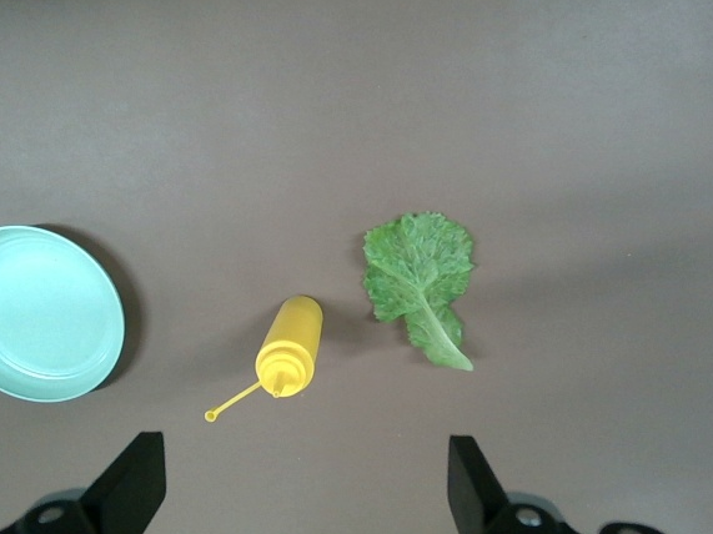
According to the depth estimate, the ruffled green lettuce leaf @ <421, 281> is 49 cm from the camera.
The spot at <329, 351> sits 53 cm from the camera.
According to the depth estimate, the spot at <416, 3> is 45 cm from the camera.
